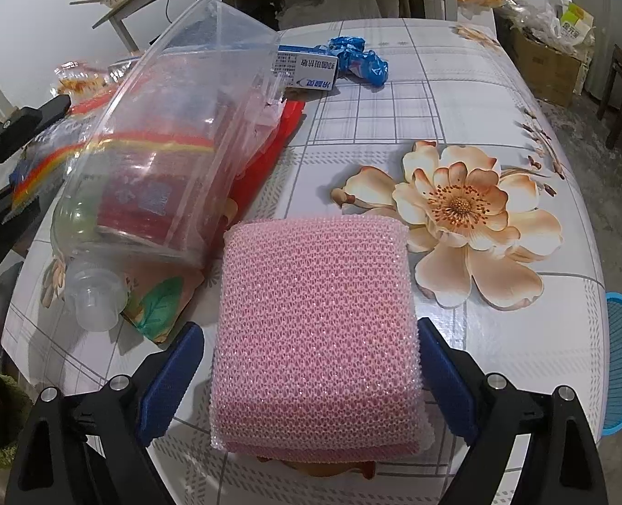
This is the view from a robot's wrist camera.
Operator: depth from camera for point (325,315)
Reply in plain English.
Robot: Somewhere near 0.095 m.
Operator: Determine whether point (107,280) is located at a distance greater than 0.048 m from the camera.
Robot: yes
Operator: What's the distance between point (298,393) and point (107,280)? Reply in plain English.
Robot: Close to 0.111 m.
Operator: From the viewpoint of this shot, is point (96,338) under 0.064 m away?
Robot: no
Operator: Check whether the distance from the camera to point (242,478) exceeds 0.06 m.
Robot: yes
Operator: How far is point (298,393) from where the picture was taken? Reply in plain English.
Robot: 0.084 m or so.
